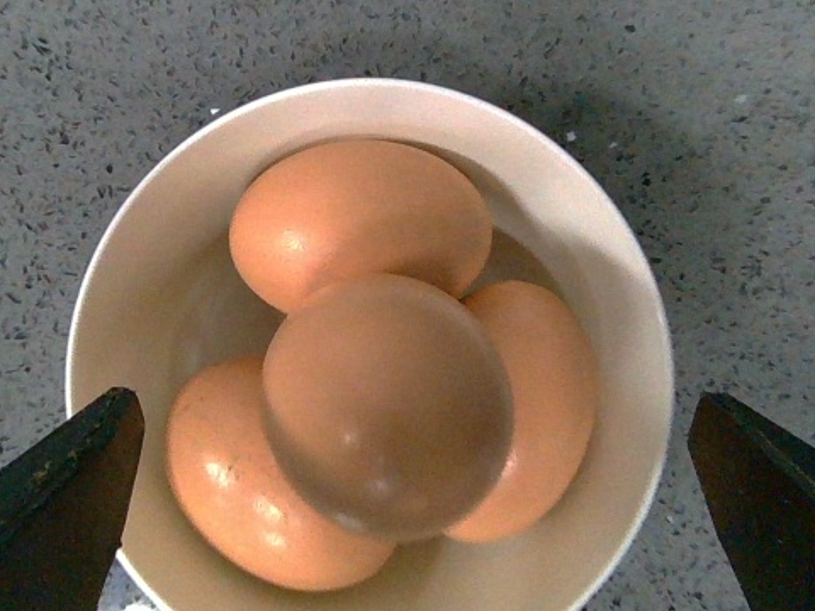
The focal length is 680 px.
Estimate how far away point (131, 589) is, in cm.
16.9
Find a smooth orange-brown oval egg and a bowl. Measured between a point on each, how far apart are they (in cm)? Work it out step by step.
Smooth orange-brown oval egg: at (540, 340), depth ≈ 13.7 cm
Bowl: at (167, 309), depth ≈ 15.3 cm
Offset in the image plane ≈ 8.0 cm
Depth offset = 15.3 - 13.7 = 1.6 cm
Straight-line distance = √(offset in the image plane² + depth offset²) = √(8.0² + 1.6²) = 8.2 cm
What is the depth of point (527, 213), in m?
0.150
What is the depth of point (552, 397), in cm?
13.3
